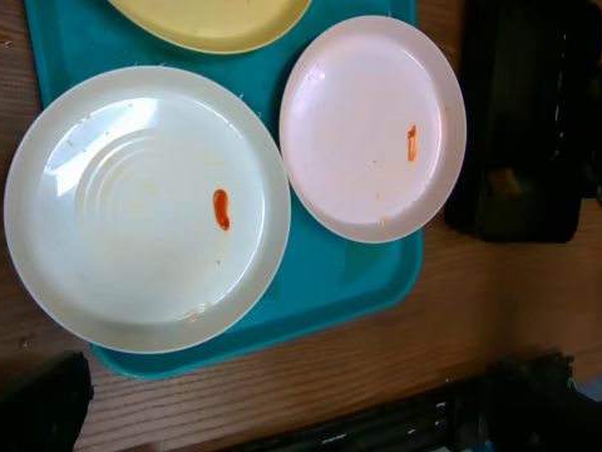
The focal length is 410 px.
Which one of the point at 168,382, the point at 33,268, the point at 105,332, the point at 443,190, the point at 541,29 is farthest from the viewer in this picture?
the point at 541,29

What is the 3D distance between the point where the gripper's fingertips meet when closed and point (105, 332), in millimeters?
201

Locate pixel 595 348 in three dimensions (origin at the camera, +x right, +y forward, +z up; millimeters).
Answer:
(457, 645, -191)

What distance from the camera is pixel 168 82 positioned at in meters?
0.261

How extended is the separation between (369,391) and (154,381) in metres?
0.217

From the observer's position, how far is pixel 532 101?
1.601 feet

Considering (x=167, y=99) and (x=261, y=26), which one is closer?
(x=167, y=99)

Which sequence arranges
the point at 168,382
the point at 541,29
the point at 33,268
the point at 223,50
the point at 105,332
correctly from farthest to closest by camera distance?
1. the point at 541,29
2. the point at 168,382
3. the point at 223,50
4. the point at 105,332
5. the point at 33,268

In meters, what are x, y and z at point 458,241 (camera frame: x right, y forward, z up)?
(0.173, 0.455, -0.017)

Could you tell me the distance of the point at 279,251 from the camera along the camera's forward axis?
0.316m

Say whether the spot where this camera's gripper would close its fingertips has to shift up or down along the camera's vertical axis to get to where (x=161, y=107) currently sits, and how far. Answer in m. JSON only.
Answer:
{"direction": "up", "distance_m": 0.113}

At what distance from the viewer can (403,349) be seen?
1.414 ft

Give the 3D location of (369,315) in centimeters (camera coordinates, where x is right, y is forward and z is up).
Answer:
(6.7, 40.2, -8.8)

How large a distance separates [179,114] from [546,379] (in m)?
0.564

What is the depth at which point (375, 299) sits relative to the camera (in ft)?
1.286

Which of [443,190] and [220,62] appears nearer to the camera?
[220,62]

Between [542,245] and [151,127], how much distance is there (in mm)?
502

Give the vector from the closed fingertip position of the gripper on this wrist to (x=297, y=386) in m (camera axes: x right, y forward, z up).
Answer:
(0.001, 0.274, -0.111)

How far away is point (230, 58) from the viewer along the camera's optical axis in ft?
0.986

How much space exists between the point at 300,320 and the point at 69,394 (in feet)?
0.903

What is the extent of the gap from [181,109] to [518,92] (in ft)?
1.287

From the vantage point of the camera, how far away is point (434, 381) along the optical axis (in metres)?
0.462

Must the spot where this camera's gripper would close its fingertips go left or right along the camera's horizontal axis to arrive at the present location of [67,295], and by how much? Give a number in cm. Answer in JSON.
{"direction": "left", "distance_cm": 14.1}

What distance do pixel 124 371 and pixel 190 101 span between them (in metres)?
0.190

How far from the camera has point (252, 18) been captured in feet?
0.991

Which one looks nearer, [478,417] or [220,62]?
[220,62]

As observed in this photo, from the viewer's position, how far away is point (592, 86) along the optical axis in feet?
1.326
